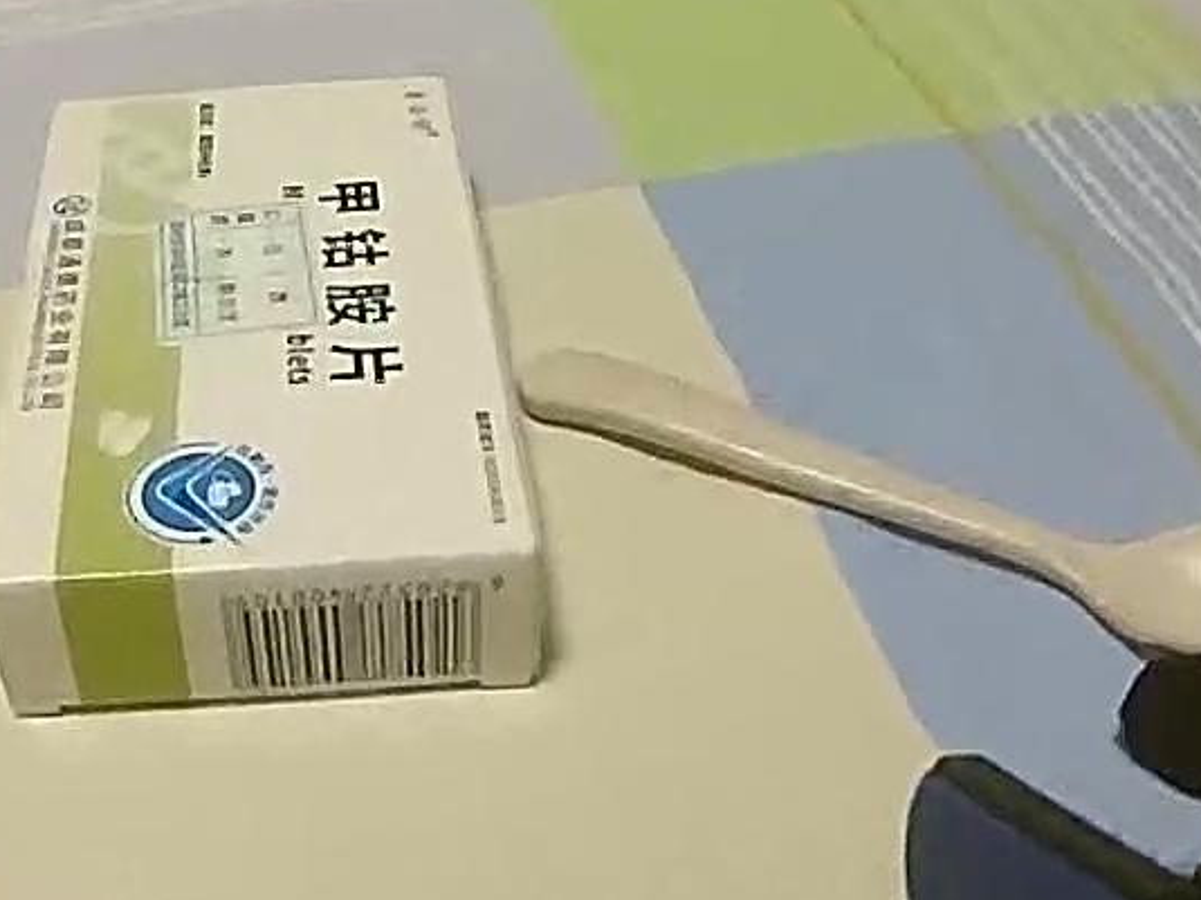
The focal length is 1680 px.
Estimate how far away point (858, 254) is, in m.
0.284
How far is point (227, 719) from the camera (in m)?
0.212
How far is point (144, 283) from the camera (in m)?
0.244
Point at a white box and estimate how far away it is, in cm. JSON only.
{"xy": [261, 470], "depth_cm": 21.3}
